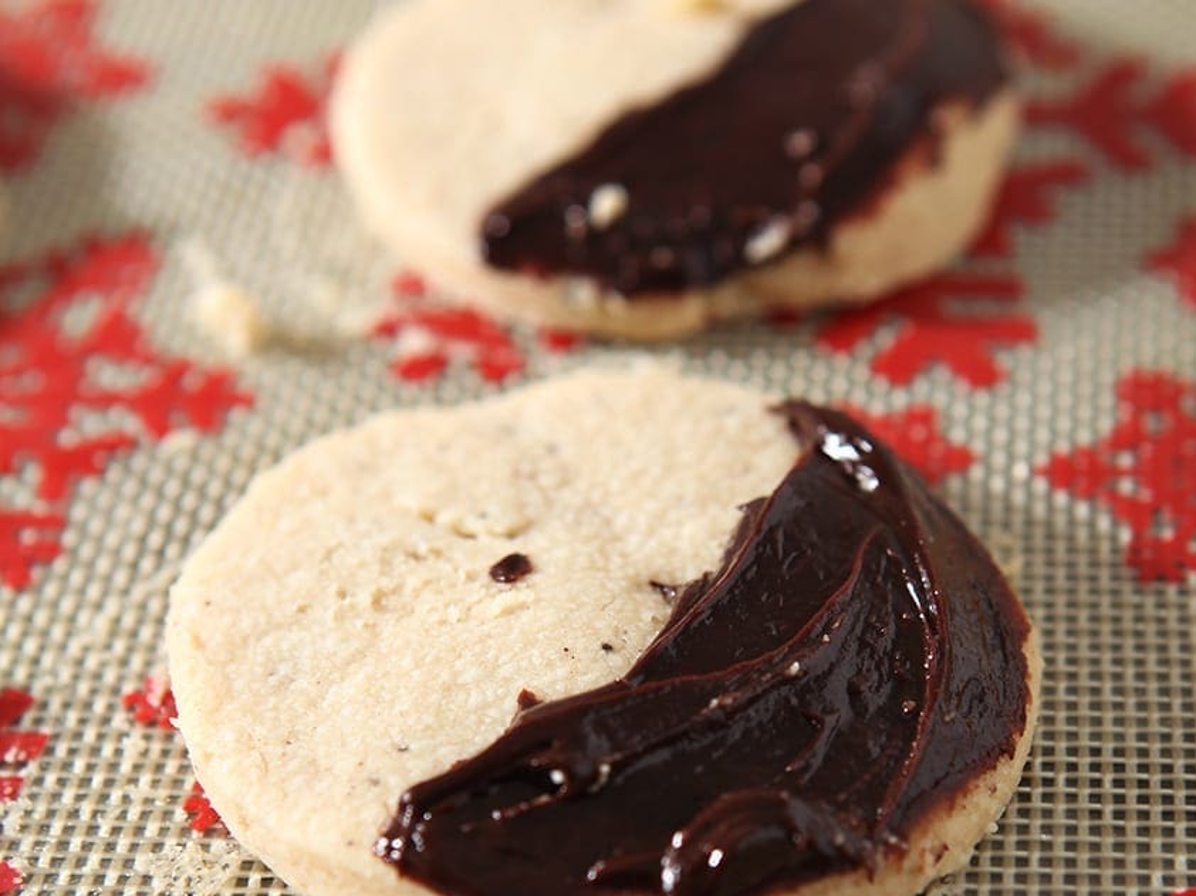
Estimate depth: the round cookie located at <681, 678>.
21.6 cm
